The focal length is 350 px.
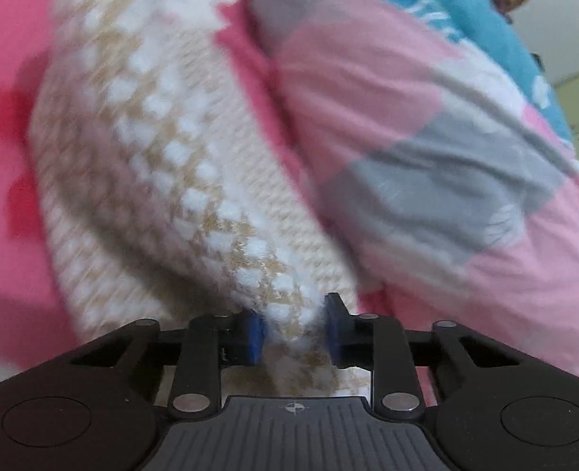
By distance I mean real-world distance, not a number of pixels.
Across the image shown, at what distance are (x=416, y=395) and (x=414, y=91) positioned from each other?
1.098 feet

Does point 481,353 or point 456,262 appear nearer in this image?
point 481,353

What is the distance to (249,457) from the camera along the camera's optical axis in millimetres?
48

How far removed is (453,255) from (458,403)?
301 millimetres

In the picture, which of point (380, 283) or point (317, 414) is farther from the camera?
point (380, 283)

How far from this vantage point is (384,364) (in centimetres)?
7.7

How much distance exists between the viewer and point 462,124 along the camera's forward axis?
324 millimetres

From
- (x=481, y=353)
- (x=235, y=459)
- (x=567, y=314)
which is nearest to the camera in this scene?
(x=235, y=459)

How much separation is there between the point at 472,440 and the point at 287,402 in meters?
0.036

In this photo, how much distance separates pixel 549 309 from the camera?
12.41 inches

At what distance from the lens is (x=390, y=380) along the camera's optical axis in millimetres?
69

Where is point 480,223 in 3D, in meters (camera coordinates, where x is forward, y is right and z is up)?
(0.321, 0.194, 0.010)

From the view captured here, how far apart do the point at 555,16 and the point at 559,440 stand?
1.789m

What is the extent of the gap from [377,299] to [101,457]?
365 mm

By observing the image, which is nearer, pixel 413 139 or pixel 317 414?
pixel 317 414

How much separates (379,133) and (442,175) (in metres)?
0.075

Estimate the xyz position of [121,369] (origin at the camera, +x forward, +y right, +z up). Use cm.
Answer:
(6.8, -3.7, -3.0)

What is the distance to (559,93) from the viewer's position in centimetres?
128.1

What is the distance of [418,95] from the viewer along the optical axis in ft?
1.067

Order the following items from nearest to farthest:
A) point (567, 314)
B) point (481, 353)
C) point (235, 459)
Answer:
1. point (235, 459)
2. point (481, 353)
3. point (567, 314)

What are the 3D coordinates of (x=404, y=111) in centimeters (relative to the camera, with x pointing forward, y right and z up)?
(32.1, 11.4, 12.1)

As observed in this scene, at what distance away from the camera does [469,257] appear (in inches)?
12.79

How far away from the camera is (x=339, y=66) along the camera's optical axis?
0.330 meters
